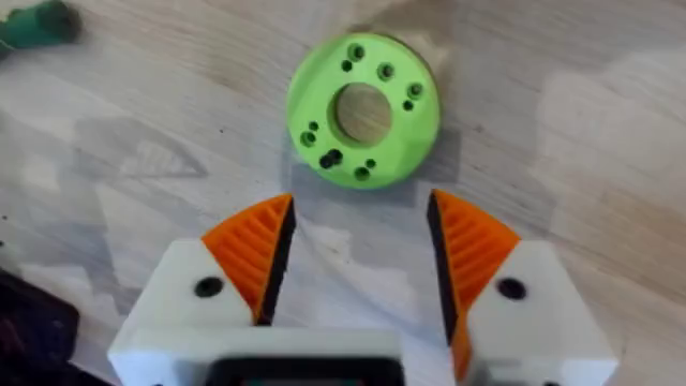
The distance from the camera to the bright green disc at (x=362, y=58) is 21 centimeters.
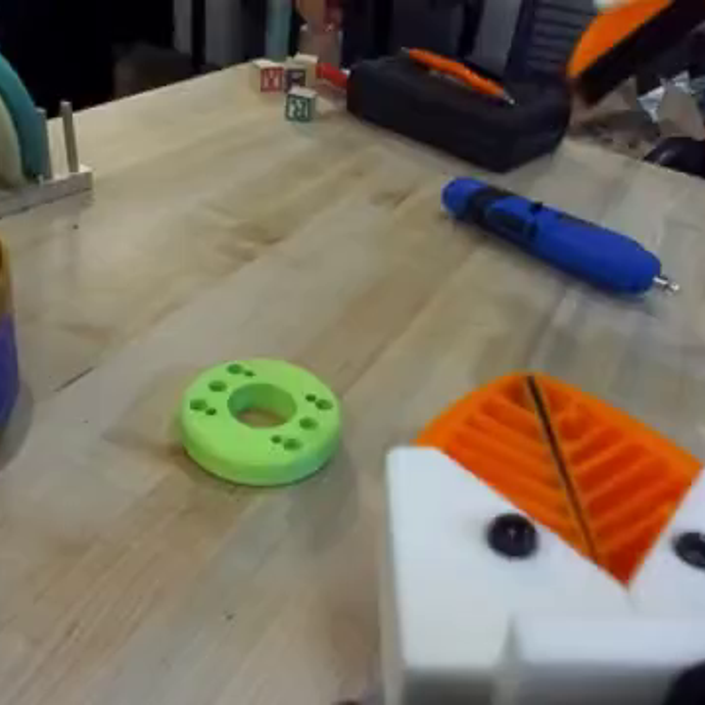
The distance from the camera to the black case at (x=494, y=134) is 77 centimeters.
